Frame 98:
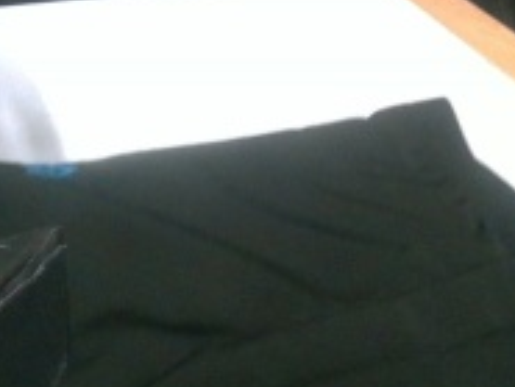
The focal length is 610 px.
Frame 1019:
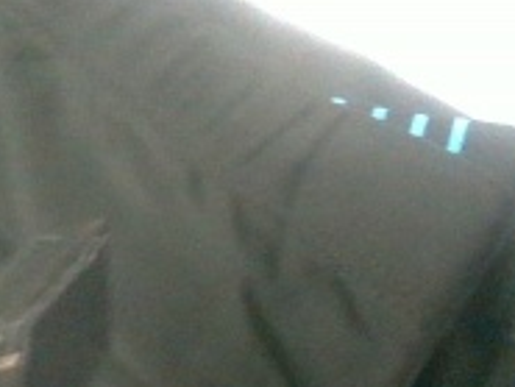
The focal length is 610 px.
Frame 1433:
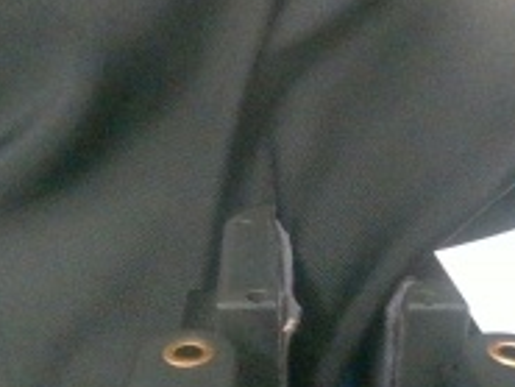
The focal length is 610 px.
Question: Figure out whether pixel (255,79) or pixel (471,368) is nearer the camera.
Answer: pixel (471,368)

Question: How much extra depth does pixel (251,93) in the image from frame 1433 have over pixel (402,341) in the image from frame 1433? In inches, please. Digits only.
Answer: 2.4

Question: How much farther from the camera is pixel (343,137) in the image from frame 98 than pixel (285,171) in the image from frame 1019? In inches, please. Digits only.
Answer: 11.1

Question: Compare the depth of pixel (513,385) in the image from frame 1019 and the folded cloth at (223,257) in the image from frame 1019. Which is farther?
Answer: folded cloth at (223,257) in the image from frame 1019

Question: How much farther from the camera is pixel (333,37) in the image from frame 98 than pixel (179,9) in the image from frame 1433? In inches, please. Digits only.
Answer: 14.7

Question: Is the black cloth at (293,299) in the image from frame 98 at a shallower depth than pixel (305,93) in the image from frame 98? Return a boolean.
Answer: true

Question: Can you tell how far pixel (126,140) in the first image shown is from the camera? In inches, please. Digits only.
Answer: 15.7

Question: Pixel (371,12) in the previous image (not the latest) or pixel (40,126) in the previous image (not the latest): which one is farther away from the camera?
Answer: pixel (371,12) in the previous image (not the latest)

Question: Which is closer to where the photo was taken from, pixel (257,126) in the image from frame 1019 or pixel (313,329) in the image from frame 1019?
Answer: pixel (313,329) in the image from frame 1019

